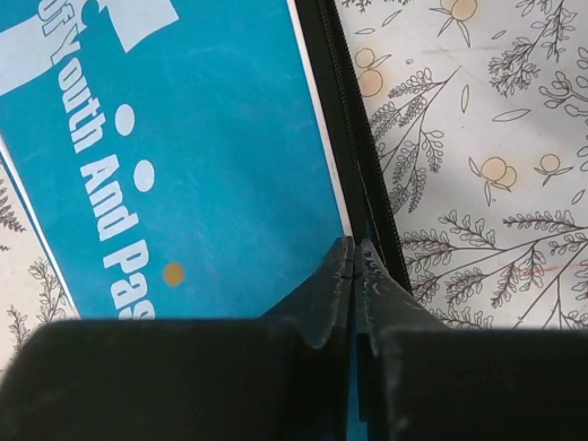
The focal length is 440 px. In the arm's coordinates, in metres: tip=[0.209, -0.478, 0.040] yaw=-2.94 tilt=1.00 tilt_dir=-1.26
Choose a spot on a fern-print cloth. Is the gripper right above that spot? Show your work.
Fern-print cloth: at (536, 61)
Spot straight below the gripper: (365, 249)
Error right in the image ≈ 0.066 m
Error up in the image ≈ 0.072 m
Image right, in the arm's axes = (cos(yaw), sin(yaw)) = (cos(-2.94), sin(-2.94)) = (-0.980, -0.200)
Image up, in the arm's axes = (-sin(yaw), cos(yaw)) = (0.200, -0.980)
Move = error right · image right + error up · image up = 0.066 · (-0.980, -0.200) + 0.072 · (0.200, -0.980) = (-0.050, -0.084) m
Goal = tip + move = (0.209, -0.478) + (-0.050, -0.084) = (0.159, -0.562) m
Length of the move = √((-0.050)² + (-0.084)²) = 0.098 m
Lined up (within 0.02 m)? 0.098 ≥ 0.02, so no
